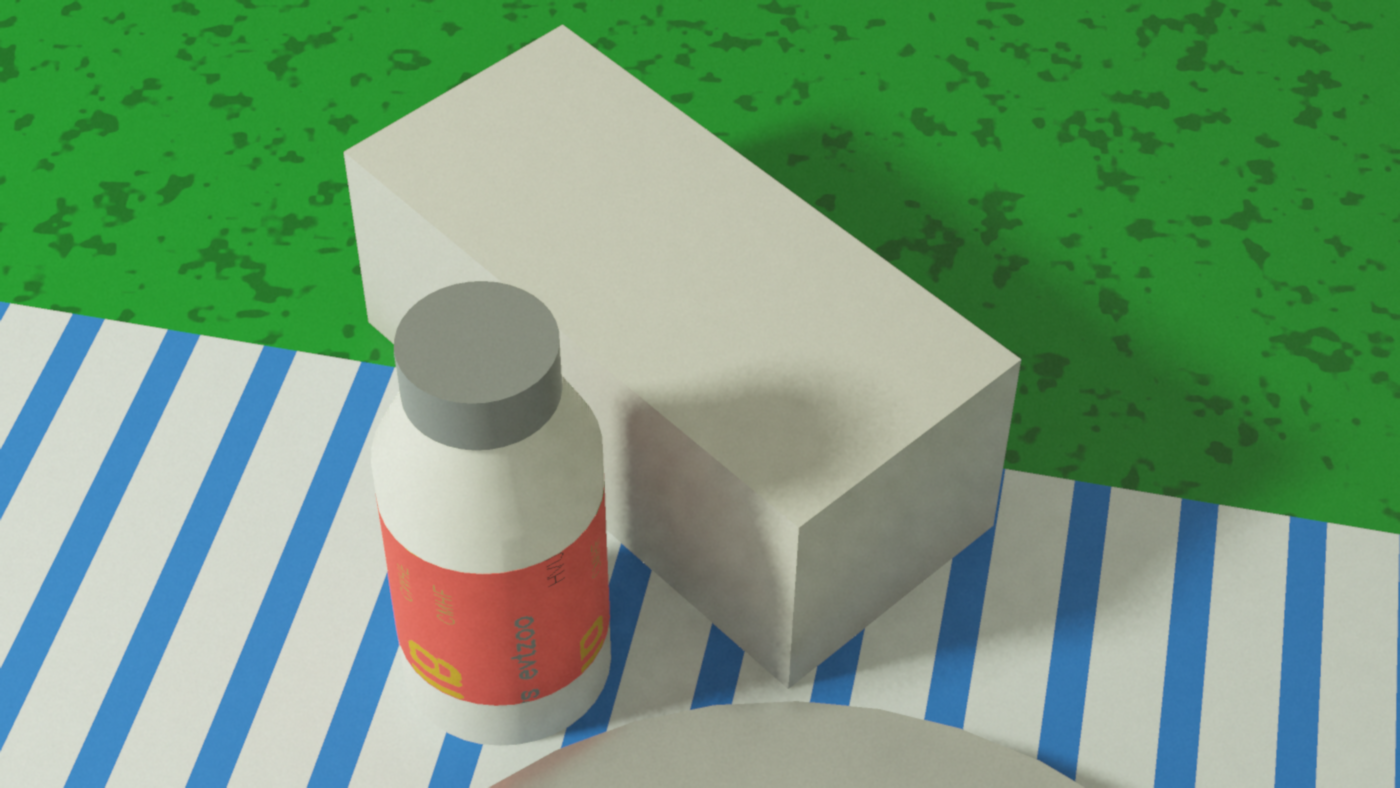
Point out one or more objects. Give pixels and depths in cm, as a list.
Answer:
- block (702, 343): 48.0 cm

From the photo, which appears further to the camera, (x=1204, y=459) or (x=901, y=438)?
(x=1204, y=459)

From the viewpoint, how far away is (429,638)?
45.9 cm

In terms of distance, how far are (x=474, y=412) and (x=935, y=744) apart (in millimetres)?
122

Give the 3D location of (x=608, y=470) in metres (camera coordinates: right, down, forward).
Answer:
(-0.020, 0.016, 0.501)

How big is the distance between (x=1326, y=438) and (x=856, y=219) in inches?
5.02

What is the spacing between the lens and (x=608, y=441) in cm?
49.3

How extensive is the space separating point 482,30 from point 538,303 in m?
0.222

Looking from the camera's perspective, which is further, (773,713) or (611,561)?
(611,561)

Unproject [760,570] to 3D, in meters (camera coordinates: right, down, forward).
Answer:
(0.012, 0.036, 0.471)

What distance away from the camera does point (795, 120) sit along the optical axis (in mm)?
608

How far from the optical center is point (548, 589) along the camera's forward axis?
0.446 meters

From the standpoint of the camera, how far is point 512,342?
0.420 m

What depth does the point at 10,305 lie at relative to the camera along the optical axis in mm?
562

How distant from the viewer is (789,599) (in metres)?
0.468

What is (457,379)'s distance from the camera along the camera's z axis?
1.359 ft

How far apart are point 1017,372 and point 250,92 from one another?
239 millimetres

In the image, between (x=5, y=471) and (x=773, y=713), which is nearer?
(x=773, y=713)
